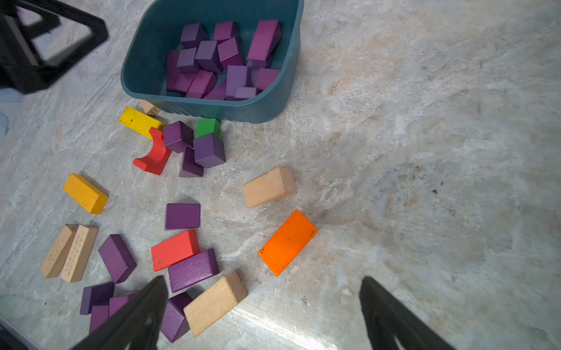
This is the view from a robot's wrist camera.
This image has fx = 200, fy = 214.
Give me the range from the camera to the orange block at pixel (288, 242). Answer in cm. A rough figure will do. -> 21
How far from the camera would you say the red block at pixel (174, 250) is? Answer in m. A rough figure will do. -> 0.26
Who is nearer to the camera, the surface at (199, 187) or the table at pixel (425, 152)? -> table at pixel (425, 152)
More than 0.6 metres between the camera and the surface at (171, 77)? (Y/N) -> N
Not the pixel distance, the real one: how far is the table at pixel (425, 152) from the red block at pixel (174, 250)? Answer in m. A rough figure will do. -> 0.32
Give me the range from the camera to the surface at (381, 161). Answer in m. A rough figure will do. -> 0.23
